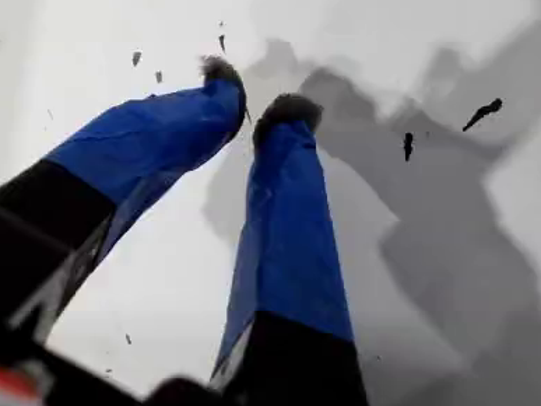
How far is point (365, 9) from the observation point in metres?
0.141

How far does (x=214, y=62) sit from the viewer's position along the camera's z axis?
0.158 metres

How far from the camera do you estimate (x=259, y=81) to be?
0.155 m

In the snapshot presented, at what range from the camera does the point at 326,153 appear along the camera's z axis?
6.10 inches

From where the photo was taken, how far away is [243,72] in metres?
0.156

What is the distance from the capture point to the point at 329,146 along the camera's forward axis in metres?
0.155
